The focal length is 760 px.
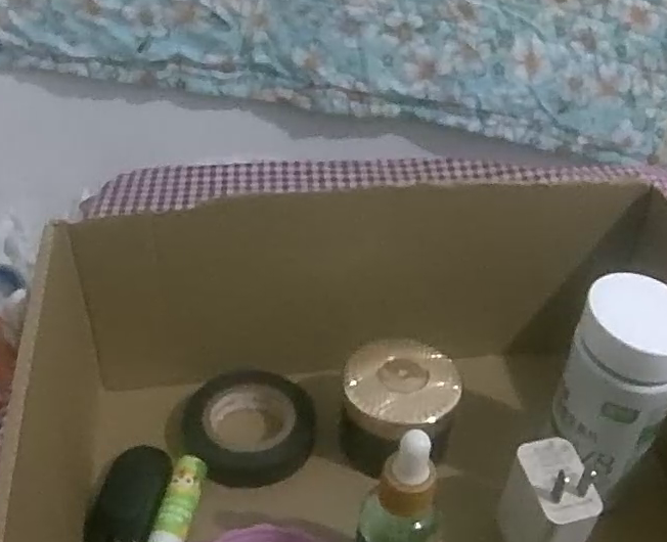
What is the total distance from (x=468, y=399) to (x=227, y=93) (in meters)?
0.689

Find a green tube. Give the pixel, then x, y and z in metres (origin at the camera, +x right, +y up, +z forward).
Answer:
(174, 513), at (-0.065, -0.100, 0.302)

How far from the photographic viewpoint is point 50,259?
0.295m

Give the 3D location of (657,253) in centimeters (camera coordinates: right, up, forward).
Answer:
(16.0, 1.4, 35.7)

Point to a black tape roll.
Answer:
(251, 426)

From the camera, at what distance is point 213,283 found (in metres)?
0.352

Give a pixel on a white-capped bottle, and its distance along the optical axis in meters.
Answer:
[629,380], 0.278 meters

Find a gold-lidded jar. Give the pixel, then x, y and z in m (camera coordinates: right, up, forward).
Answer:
(401, 396), at (0.030, -0.053, 0.327)

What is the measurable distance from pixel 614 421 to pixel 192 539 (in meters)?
0.182

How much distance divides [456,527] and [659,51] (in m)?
0.847

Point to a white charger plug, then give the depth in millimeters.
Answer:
(547, 508), 277 millimeters

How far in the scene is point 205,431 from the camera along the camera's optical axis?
0.341 meters

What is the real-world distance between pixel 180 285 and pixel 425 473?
0.157 m

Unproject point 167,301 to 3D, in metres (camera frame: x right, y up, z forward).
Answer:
(-0.077, -0.014, 0.353)

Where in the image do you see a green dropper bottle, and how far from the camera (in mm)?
(399, 534), 256 mm

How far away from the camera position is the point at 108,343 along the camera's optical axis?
36.2cm

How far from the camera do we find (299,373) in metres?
0.391

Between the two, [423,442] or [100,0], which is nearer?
[423,442]

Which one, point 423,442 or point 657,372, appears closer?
point 423,442

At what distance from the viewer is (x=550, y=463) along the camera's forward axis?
0.965ft

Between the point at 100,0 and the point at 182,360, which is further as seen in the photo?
the point at 100,0

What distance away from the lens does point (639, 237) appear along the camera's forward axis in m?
0.373

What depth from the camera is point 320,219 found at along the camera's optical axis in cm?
34.2
